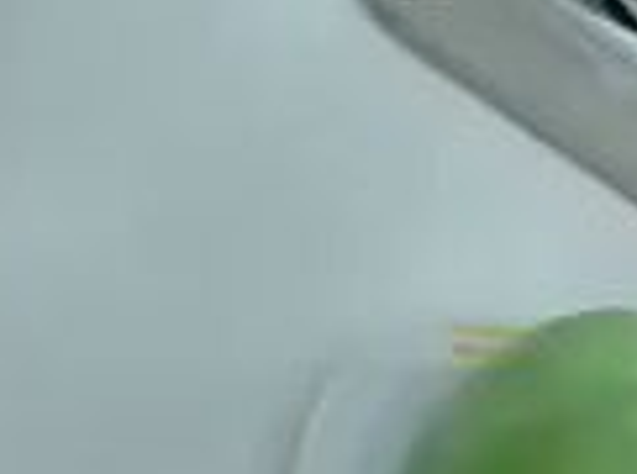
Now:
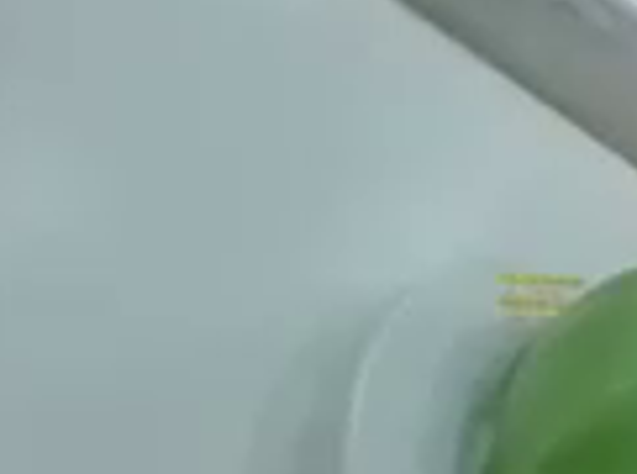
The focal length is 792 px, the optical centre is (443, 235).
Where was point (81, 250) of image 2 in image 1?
[98, 274]
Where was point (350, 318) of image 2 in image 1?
[341, 340]
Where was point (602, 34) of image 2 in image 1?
[602, 76]
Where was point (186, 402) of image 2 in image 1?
[188, 410]
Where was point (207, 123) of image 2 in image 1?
[215, 163]
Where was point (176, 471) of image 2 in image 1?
[177, 468]
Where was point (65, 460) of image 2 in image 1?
[79, 455]
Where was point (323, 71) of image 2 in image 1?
[326, 114]
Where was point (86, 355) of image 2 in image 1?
[100, 365]
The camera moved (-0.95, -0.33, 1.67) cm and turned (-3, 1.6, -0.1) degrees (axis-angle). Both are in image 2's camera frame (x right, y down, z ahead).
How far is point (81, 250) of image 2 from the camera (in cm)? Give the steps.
Match in image 1: (98, 274)
Lens distortion: too large to triangulate
Depth by eye ≈ 14.9 cm
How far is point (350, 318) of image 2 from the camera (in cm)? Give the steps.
Match in image 1: (341, 340)
Lens distortion: small
With the camera's turn undone = (341, 340) rotated by (3, -1.6, 0.1) degrees = (319, 298)
Disparity in x = 319 - 350 = -31 px
Pixels from centre = 319 - 443 = -124 px
Depth = (focal length · move right - pixels from centre · move ahead) / disparity = (792 · (-0.95) - (-124) · 1.67) / (-31) = (-752.4 - (-207.08)) / (-31) = -545.32 / (-31) = 17.6 cm
